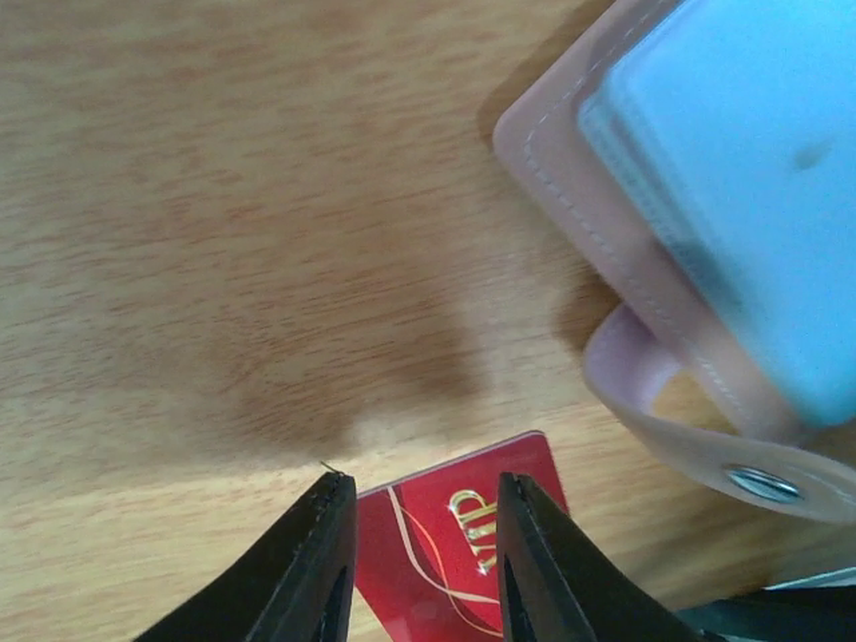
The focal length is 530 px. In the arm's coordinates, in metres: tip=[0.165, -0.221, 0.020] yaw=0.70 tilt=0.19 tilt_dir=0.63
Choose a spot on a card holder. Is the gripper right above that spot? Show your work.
Card holder: pixel (685, 141)
Going straight down, the gripper lands at: (415, 451)
Offset right in the picture: about 0.039 m
Offset up in the picture: about 0.062 m
Picture right, in the arm's axes = (cos(yaw), sin(yaw)) = (cos(0.70), sin(0.70)) = (0.765, 0.644)
Picture up, in the arm's axes = (-sin(yaw), cos(yaw)) = (-0.644, 0.765)
Move = offset right * picture right + offset up * picture up = 0.039 * (0.765, 0.644) + 0.062 * (-0.644, 0.765) = (-0.010, 0.073) m
New position = tip + move = (0.165, -0.221) + (-0.010, 0.073) = (0.155, -0.148) m
Length of the move = sqrt((-0.010)^2 + 0.073^2) = 0.074 m
Lined up (within 0.02 m)? 0.074 >= 0.02, so no
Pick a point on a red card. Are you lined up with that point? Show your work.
Red card: pixel (425, 527)
Going straight down, the gripper lands at: (415, 451)
Offset right in the picture: about 0.003 m
Offset up in the picture: about -0.022 m
Picture right, in the arm's axes = (cos(yaw), sin(yaw)) = (cos(0.70), sin(0.70)) = (0.765, 0.644)
Picture up, in the arm's axes = (-sin(yaw), cos(yaw)) = (-0.644, 0.765)
Move = offset right * picture right + offset up * picture up = 0.003 * (0.765, 0.644) + (-0.022) * (-0.644, 0.765) = (0.016, -0.015) m
New position = tip + move = (0.165, -0.221) + (0.016, -0.015) = (0.181, -0.236) m
Length of the move = sqrt(0.016^2 + (-0.015)^2) = 0.022 m
Lined up (within 0.02 m)? 0.022 >= 0.02, so no
